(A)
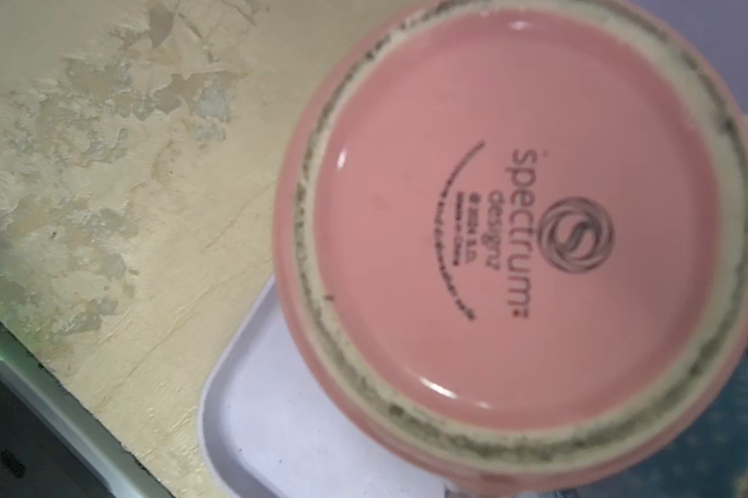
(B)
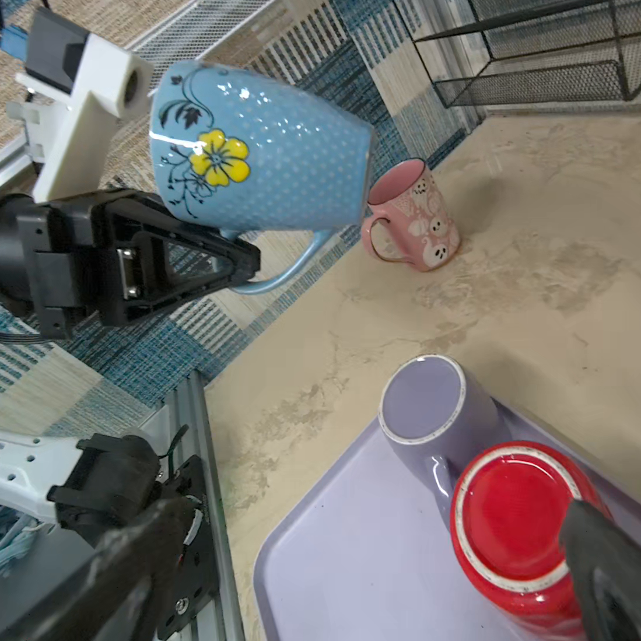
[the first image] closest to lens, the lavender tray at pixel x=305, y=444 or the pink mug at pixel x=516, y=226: The pink mug
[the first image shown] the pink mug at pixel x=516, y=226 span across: 8 cm
